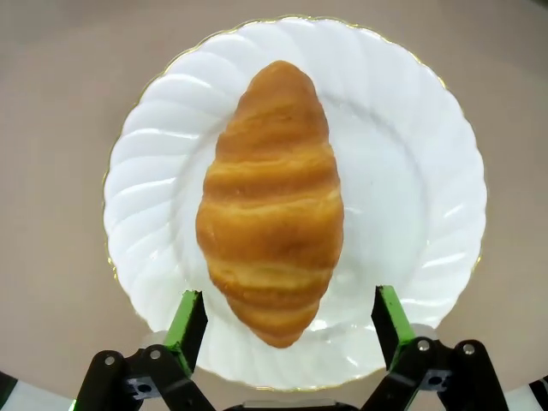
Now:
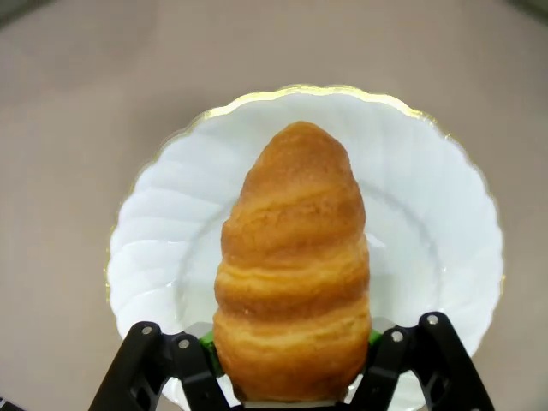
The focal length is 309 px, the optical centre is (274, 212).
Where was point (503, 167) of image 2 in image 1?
[479, 103]
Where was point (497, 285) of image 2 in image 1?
[483, 211]
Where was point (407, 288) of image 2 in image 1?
[395, 208]
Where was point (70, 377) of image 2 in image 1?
[55, 331]
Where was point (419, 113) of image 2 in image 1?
[399, 48]
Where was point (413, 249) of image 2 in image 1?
[400, 167]
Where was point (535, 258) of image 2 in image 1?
[517, 195]
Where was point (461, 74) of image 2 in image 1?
[436, 19]
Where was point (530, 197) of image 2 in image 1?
[507, 134]
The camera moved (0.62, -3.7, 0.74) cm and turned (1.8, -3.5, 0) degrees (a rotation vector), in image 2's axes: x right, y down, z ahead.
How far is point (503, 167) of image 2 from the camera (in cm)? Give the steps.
Match in image 1: (479, 103)
Lens distortion: too large to triangulate
Depth by eye ≈ 13.8 cm
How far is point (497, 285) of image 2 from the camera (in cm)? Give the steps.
Match in image 1: (483, 211)
Lens distortion: too large to triangulate
Depth by eye ≈ 13.9 cm
